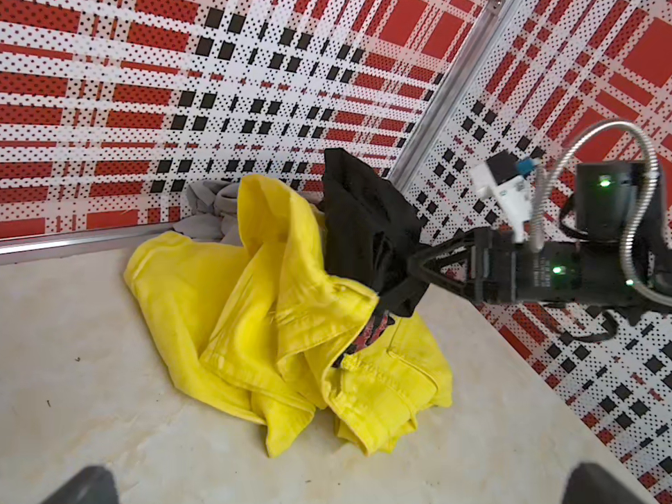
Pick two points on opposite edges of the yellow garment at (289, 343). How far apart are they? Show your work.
Actual span ~ 33.8 cm
Edge pixels: (192, 240), (390, 449)
Apparent span = sqrt((390 - 192)**2 + (449 - 240)**2) = 288 px
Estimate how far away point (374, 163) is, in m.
0.937
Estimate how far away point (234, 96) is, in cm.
62.5
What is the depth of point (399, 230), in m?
0.507
